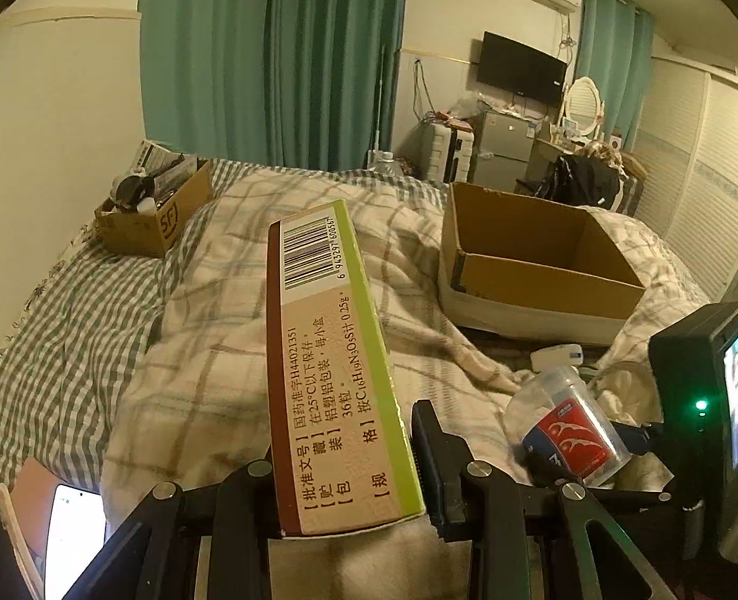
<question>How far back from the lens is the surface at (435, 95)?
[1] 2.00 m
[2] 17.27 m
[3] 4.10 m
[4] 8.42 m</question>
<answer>[1]</answer>
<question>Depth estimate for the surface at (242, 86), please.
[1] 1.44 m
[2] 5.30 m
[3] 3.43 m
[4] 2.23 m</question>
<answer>[1]</answer>
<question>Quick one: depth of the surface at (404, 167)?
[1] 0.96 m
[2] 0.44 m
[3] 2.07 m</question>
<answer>[3]</answer>
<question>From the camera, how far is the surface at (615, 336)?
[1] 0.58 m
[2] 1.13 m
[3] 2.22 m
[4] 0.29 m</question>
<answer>[4]</answer>
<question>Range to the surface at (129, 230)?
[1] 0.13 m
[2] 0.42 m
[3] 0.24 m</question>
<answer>[2]</answer>
